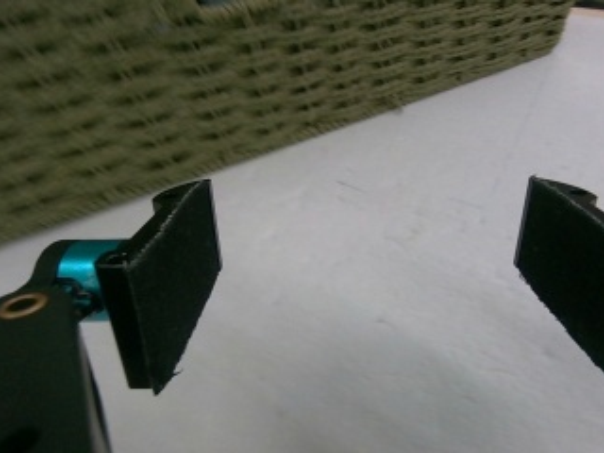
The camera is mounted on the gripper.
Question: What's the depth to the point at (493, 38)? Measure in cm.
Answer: ~23.5 cm

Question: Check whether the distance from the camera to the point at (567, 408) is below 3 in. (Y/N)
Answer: N

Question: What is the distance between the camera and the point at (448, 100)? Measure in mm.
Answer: ~234 mm

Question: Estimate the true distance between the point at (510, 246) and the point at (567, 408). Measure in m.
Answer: ~0.062 m

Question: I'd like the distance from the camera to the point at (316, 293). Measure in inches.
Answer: ~5.9 in

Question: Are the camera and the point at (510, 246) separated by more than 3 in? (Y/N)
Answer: Y

